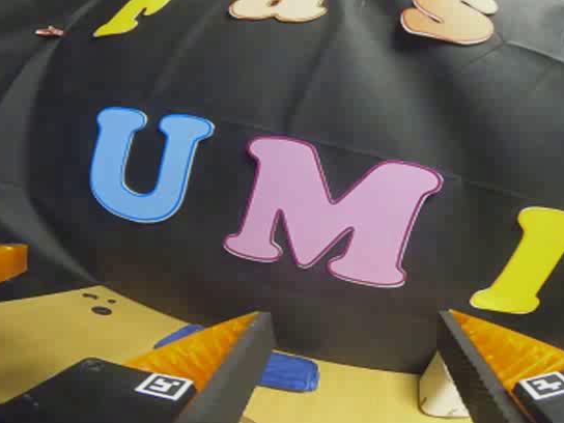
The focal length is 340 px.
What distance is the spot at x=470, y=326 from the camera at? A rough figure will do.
12 centimeters
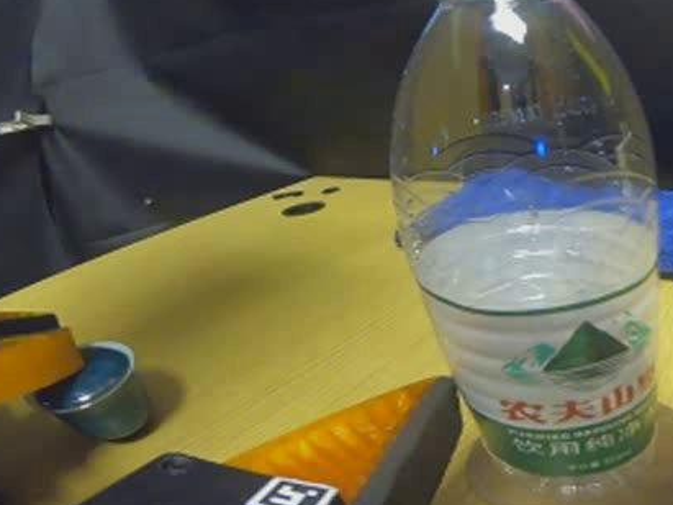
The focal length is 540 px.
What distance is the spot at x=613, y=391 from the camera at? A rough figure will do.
13 centimeters
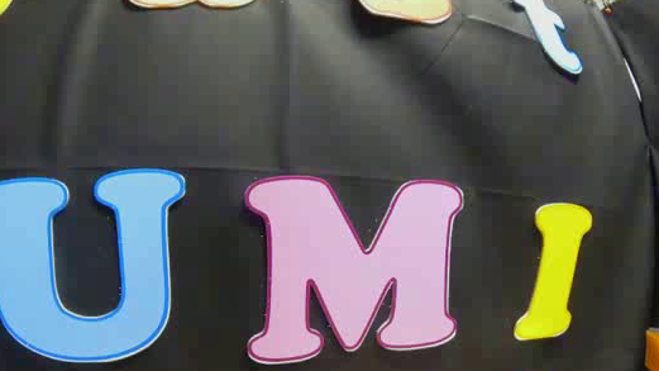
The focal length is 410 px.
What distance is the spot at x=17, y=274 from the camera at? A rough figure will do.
42 centimeters
